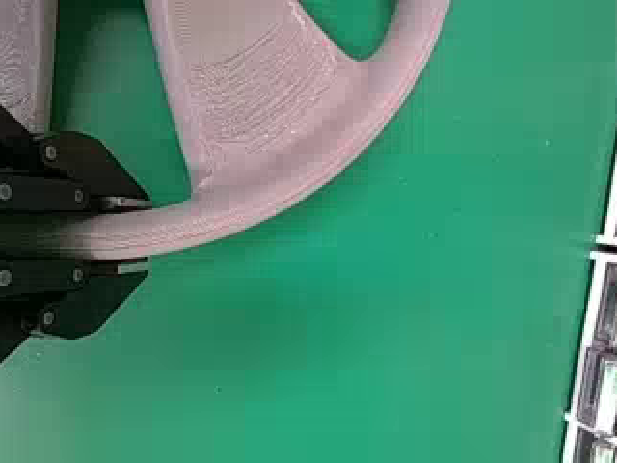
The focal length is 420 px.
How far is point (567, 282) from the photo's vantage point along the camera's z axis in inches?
14.42

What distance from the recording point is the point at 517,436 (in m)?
0.364

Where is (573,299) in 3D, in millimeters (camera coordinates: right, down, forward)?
(244, 63, 375)

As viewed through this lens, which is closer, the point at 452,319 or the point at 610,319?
the point at 452,319

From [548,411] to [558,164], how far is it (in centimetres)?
23.0

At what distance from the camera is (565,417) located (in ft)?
1.298

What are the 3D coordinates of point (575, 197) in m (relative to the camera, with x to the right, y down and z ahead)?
(0.232, -0.029, 0.354)

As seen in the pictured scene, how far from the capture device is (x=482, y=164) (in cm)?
29.2

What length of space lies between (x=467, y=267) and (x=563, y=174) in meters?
0.129

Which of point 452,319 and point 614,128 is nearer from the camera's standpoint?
point 452,319

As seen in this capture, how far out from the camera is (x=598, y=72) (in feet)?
1.140

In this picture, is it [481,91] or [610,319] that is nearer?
[481,91]

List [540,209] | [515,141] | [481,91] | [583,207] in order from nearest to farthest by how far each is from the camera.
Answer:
[481,91], [515,141], [540,209], [583,207]

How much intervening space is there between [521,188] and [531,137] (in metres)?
0.039

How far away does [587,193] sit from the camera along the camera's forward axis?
362mm

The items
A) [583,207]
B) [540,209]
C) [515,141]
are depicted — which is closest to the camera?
[515,141]

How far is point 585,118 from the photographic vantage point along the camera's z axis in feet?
1.134

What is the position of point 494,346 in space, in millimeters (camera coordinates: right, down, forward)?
(149, 92, 327)

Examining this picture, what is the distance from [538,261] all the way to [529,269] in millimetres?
14

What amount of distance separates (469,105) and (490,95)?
0.074ft

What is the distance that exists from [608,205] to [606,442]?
0.215 m

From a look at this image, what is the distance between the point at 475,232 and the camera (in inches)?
11.70

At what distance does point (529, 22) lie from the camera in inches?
11.78
